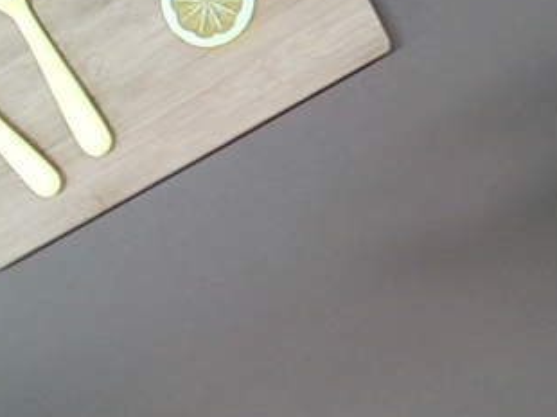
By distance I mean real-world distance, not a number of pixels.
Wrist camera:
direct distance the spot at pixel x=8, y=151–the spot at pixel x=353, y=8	0.243 m
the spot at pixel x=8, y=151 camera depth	0.466 m
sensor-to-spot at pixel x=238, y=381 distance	0.503 m
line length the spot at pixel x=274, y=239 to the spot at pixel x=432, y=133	0.127 m
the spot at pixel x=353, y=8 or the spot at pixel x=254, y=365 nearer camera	The spot at pixel x=353, y=8
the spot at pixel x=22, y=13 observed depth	0.450 m
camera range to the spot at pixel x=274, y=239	0.477 m
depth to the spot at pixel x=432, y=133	0.448 m
